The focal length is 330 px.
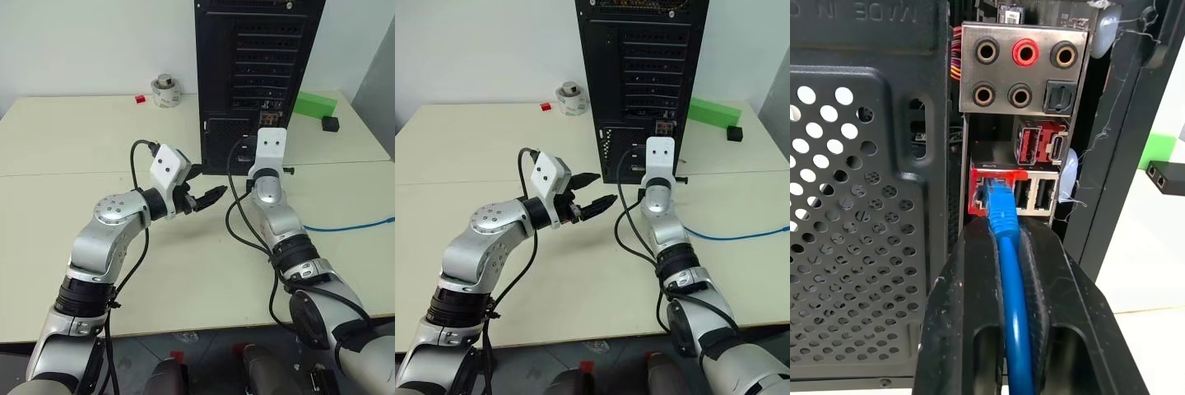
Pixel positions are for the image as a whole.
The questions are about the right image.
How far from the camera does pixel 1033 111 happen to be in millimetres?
108

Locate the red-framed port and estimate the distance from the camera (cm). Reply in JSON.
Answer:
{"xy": [980, 193], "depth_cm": 12.4}

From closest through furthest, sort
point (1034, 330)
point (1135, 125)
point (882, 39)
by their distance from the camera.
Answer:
point (1034, 330), point (882, 39), point (1135, 125)

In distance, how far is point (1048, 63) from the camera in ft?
0.33

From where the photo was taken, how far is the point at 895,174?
0.11m

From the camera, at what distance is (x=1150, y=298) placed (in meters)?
0.24

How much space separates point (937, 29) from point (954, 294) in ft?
0.23

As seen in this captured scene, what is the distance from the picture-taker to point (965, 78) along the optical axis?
9.9 centimetres

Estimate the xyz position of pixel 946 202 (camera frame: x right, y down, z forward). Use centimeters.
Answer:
(-1.5, 0.2, 11.9)

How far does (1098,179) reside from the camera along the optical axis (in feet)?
0.40

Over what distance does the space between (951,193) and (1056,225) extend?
45 millimetres

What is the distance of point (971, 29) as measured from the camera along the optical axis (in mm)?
92

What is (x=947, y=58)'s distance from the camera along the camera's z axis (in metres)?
0.09

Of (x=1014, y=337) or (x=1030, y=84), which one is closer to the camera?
(x=1014, y=337)

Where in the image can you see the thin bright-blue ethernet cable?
(1014, 305)

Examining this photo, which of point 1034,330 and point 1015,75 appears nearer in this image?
point 1034,330

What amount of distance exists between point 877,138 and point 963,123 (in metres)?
0.03

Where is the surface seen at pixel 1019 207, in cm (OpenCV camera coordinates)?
(1.2, 0.4, 13.0)

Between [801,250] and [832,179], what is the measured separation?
1.49 inches
